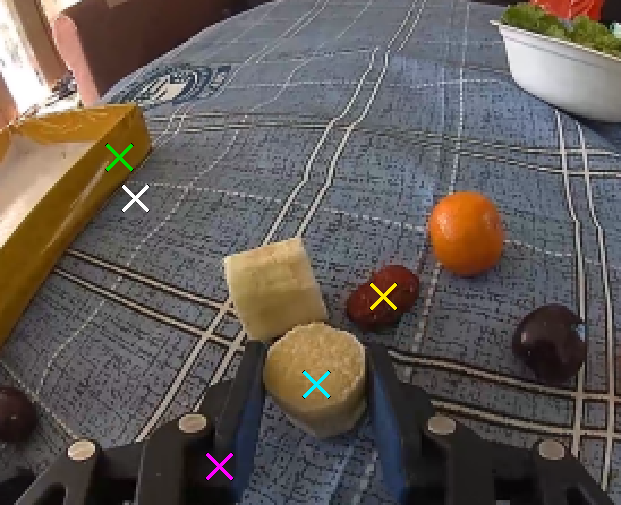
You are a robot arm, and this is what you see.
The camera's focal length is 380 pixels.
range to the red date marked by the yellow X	13.8 cm
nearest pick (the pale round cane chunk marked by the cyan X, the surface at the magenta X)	The surface at the magenta X
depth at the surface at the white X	23.6 cm
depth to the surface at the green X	24.3 cm
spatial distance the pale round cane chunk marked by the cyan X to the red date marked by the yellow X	4.9 cm
